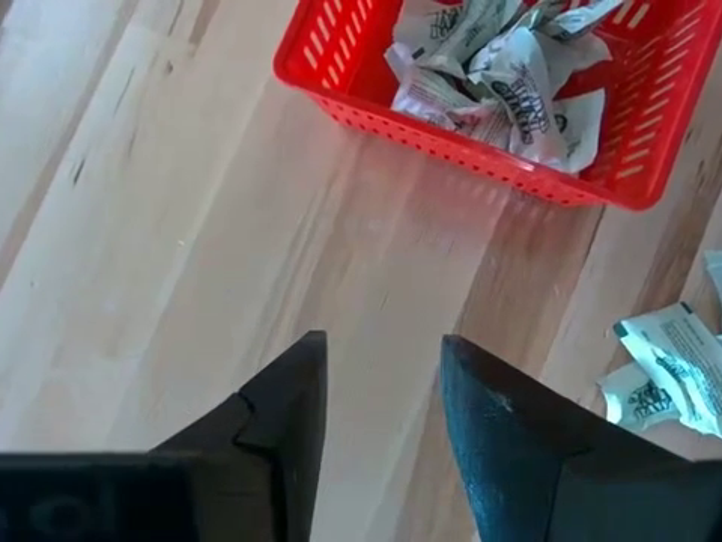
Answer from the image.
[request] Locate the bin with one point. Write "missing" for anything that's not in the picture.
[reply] column 509, row 91
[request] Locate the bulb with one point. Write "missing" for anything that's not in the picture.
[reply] missing
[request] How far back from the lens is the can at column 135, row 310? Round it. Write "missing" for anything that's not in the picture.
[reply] missing
